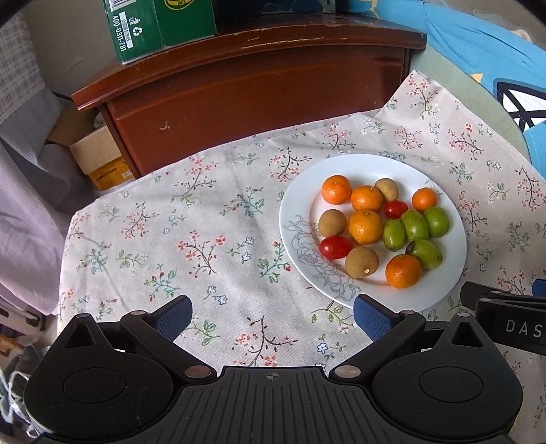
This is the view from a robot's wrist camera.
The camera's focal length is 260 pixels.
Any idea how far the cloth at column 194, row 229 is from the brown fruit at column 362, row 261, in m?
Answer:
Around 0.180m.
The brown fruit at column 362, row 261 — how wide is it in reality, in m?
Answer:
Best guess: 0.030m.
From where this photo was taken, how far away is the brown fruit at column 362, row 261, in m?
Answer:
About 0.204m from the camera.
